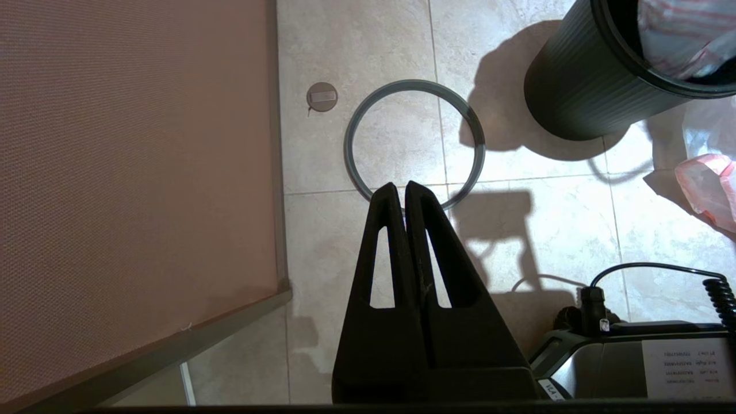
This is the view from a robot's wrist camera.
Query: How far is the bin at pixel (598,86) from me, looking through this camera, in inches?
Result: 19.7 inches
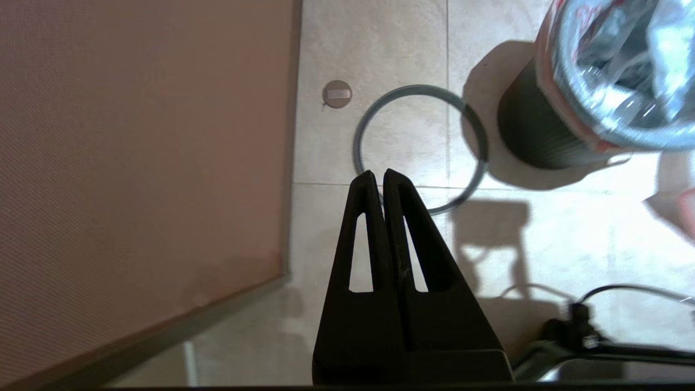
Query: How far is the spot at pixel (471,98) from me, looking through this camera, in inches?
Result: 28.8 inches
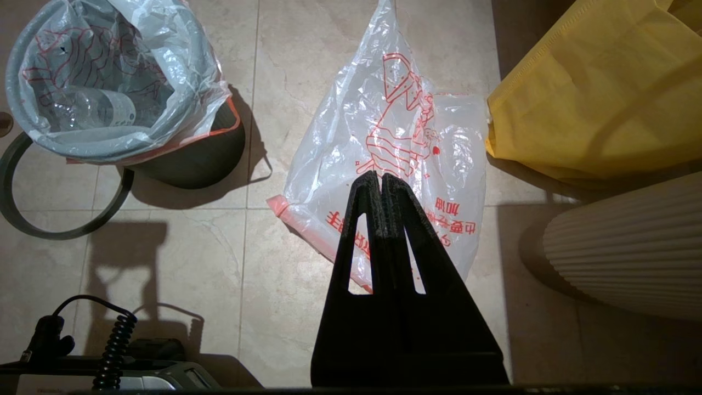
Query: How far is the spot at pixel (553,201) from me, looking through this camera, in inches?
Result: 26.7 inches
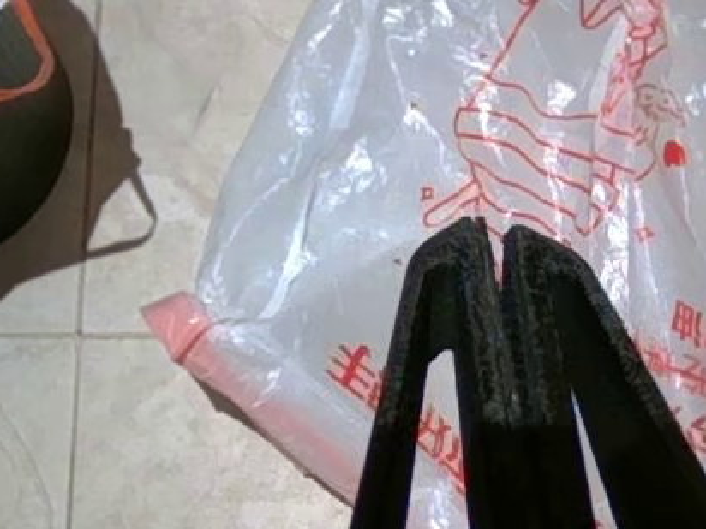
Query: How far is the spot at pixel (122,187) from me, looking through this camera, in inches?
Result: 27.8 inches
